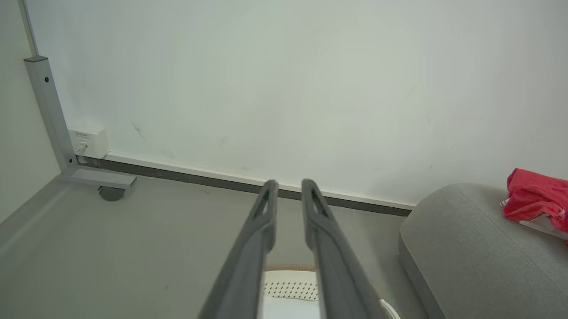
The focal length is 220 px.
> What's the distance from my viewpoint to the surface at column 111, row 216?
~60.0 centimetres.
> please estimate depth for the grey metal frame post at column 46, row 111
~48.5 centimetres.
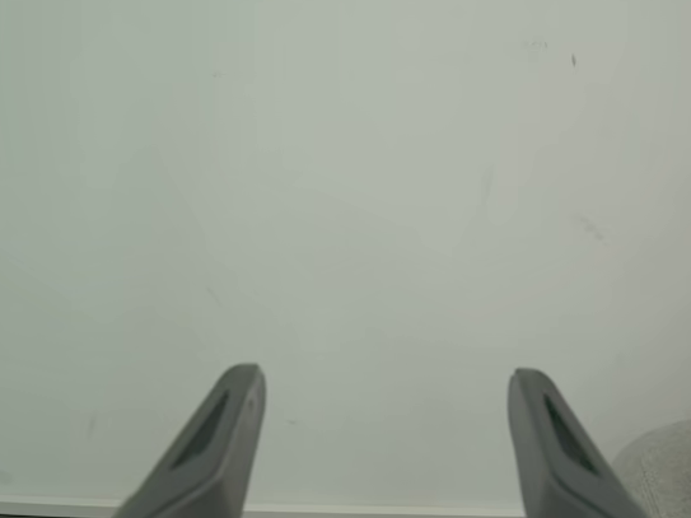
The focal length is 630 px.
> What's the distance from my viewpoint to the surface at column 280, row 71?
~66.2 centimetres.
> please estimate depth for the surface at column 625, row 318
~65.2 centimetres.
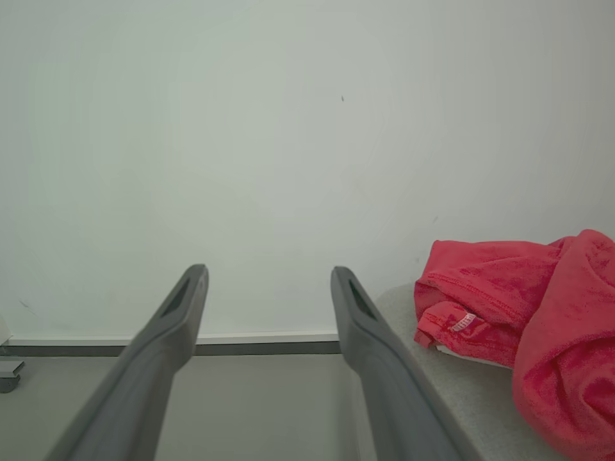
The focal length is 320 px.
> What's the distance from my viewpoint to the surface at column 295, row 397?
~68.0 centimetres.
> please estimate depth for the seat at column 467, row 397
~27.9 centimetres.
